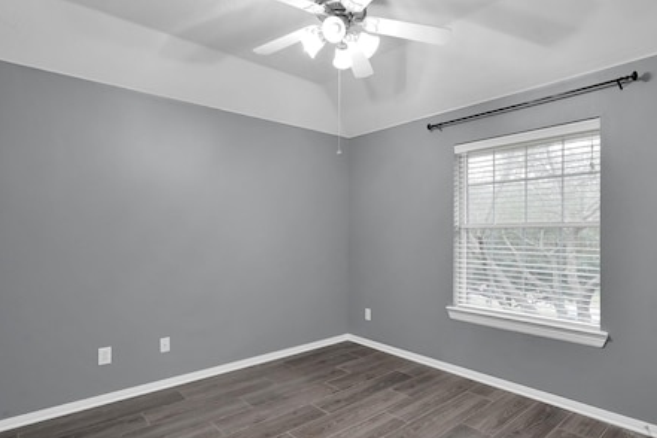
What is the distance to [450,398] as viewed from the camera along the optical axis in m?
2.91

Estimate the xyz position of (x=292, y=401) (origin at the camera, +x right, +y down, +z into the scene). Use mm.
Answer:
(-258, 1410, 3017)

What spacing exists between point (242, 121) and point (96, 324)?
2.11 metres

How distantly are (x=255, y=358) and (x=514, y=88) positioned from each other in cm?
338

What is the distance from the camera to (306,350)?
13.8 ft

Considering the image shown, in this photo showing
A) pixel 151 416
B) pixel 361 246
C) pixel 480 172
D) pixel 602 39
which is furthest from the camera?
pixel 361 246

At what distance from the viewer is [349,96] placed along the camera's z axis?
4.13 meters

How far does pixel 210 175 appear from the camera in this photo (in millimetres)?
3740

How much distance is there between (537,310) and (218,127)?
3191 millimetres

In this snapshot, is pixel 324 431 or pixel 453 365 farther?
pixel 453 365

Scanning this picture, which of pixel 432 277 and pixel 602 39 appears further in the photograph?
pixel 432 277

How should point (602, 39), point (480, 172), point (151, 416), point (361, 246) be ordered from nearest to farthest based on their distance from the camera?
point (602, 39) < point (151, 416) < point (480, 172) < point (361, 246)

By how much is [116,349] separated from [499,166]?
3.45 m

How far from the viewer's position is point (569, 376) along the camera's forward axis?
8.67 ft

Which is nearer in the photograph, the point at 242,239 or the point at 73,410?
the point at 73,410

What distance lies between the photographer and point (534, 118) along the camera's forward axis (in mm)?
2937

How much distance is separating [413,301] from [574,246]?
1.64 m

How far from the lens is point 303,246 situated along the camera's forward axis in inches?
169

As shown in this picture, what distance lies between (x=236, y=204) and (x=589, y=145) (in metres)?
3.03

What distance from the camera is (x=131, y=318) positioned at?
3.31 metres

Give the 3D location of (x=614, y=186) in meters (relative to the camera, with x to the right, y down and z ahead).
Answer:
(1.95, -0.21, 2.47)

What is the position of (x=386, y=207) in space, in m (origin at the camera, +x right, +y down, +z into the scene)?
(0.65, -0.11, 4.20)

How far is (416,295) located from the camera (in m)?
3.86
